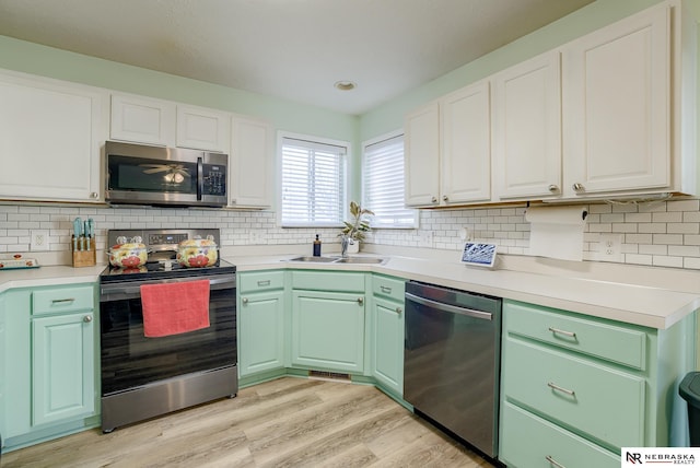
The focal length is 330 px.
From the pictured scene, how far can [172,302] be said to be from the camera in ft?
6.52

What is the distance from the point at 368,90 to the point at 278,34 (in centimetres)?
104

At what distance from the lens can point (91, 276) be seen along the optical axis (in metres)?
1.88

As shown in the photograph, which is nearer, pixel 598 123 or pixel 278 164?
pixel 598 123

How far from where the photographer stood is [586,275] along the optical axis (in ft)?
5.86

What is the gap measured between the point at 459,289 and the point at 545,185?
2.30ft

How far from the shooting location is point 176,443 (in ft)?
5.93

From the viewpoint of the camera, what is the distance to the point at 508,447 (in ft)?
5.05

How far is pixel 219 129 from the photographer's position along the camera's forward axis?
2562 millimetres

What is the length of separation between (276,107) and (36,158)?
1815 mm

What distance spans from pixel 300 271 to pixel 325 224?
1.03 meters

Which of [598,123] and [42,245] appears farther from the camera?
[42,245]

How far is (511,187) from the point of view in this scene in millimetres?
1876

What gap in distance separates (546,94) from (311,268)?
1.81m

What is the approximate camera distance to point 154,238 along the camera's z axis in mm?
2508

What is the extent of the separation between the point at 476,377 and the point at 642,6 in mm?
2028

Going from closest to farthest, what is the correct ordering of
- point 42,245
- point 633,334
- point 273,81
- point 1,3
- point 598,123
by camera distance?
1. point 633,334
2. point 598,123
3. point 1,3
4. point 42,245
5. point 273,81

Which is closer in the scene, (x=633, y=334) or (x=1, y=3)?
(x=633, y=334)

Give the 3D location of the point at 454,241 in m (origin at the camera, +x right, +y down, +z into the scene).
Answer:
(0.82, 0.06, 2.59)

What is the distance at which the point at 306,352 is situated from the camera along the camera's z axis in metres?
2.52

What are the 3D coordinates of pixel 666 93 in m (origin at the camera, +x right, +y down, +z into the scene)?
(1.26, -0.56, 1.31)

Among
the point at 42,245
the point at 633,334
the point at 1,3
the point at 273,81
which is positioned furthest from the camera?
the point at 273,81

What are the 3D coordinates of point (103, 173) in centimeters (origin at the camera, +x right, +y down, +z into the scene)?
(-163, -40, 217)
